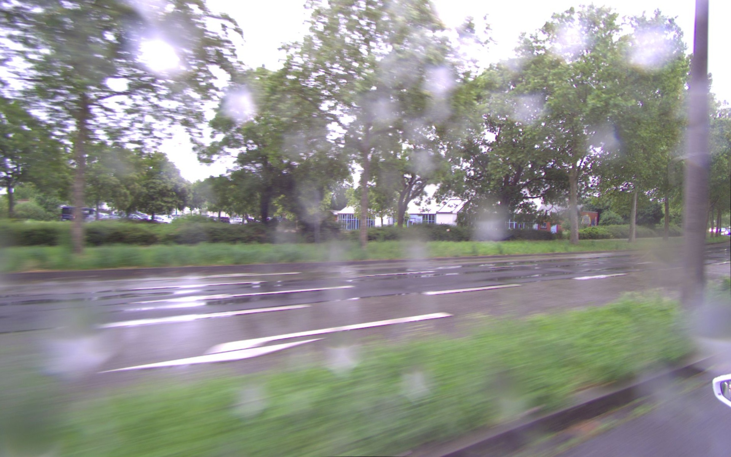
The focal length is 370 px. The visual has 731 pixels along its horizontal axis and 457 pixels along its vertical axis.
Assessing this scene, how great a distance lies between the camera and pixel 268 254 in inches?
567

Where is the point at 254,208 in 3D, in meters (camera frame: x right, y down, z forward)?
(-9.70, -1.88, 32.02)

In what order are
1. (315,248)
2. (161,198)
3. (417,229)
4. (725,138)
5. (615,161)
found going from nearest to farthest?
(315,248) → (417,229) → (615,161) → (725,138) → (161,198)

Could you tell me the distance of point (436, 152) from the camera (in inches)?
821

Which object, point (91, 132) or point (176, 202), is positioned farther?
point (176, 202)

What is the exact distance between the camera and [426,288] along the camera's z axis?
9212 mm

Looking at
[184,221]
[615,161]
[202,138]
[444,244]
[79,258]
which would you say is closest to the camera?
[79,258]

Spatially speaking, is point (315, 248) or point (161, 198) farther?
point (161, 198)

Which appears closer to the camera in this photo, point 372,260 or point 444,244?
point 372,260

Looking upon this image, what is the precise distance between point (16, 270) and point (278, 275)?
760cm

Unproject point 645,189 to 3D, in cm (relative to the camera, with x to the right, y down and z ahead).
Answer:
(3066, -445, 4139)

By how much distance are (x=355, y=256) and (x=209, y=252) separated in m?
5.83

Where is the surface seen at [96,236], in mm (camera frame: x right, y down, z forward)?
(-14191, 268, 19597)

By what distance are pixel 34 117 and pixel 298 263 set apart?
518 inches

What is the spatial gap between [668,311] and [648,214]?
2848 inches

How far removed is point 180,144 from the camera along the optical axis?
1562 centimetres

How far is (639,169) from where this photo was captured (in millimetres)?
30850

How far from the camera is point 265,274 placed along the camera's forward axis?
14.3 meters

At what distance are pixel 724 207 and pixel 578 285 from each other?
297 ft

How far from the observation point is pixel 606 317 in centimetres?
484

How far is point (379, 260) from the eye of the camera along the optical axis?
16585 mm

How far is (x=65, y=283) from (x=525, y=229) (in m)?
37.8

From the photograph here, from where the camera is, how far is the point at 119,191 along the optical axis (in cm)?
3945
